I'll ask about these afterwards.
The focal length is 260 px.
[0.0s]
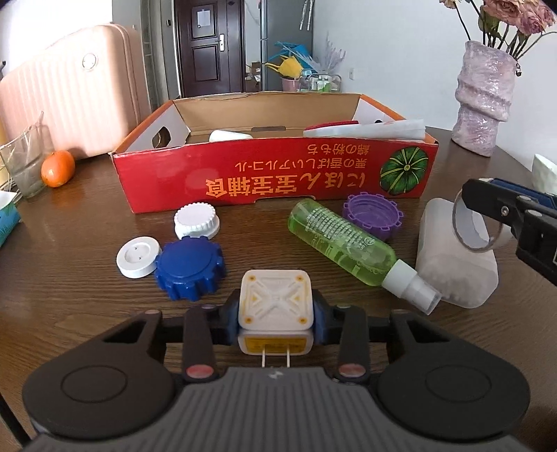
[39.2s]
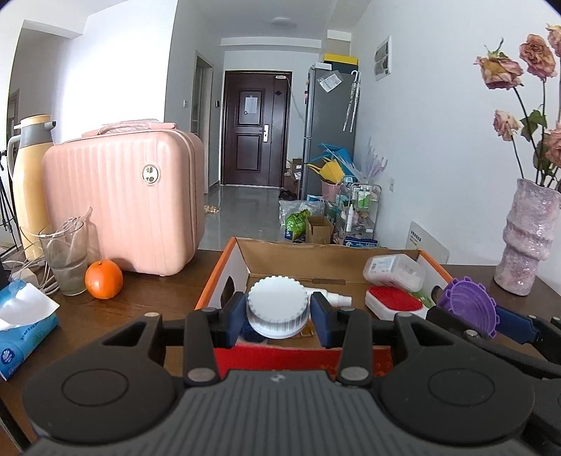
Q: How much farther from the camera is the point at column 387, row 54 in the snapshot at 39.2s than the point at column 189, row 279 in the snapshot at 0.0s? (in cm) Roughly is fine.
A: 141 centimetres
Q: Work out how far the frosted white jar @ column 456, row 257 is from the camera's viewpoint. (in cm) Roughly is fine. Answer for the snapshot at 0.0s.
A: 15 centimetres
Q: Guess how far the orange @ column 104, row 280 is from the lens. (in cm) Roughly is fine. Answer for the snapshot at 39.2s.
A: 32 centimetres
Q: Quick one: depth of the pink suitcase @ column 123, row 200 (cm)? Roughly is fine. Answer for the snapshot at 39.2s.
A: 34 centimetres
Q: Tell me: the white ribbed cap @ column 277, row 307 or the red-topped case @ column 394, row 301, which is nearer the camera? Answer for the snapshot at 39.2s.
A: the white ribbed cap
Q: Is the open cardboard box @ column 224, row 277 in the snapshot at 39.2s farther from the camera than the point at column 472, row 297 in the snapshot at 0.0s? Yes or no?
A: yes
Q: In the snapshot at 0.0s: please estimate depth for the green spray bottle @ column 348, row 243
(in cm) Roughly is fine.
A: 17 centimetres
